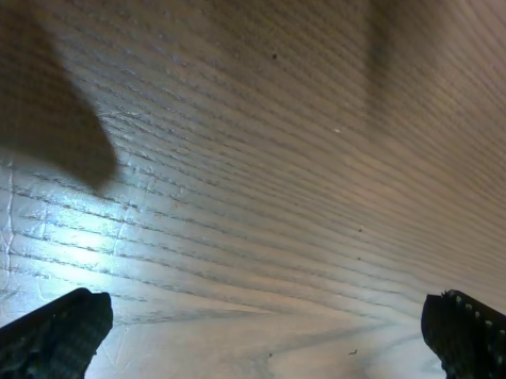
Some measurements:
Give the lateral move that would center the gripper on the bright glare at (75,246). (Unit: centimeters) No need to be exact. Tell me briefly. Roughly 7 centimeters left for the bright glare at (75,246).
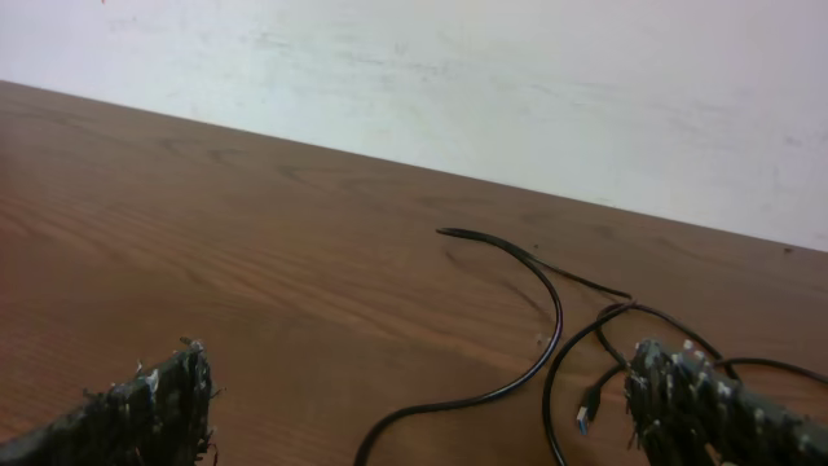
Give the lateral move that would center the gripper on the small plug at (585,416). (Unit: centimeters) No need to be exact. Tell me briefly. Roughly 12 centimeters right for the small plug at (585,416).
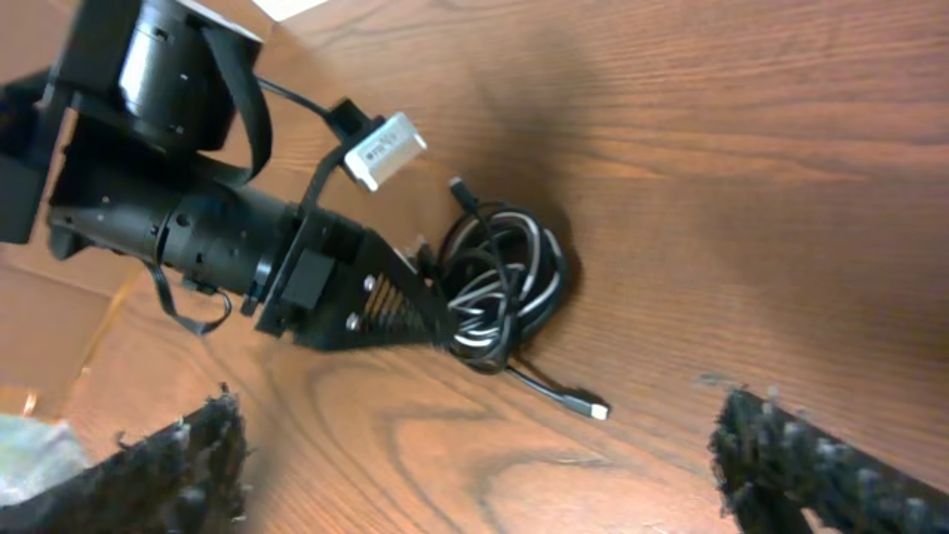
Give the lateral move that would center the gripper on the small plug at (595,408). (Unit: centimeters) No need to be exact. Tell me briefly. Roughly 7 centimeters right for the small plug at (595,408).
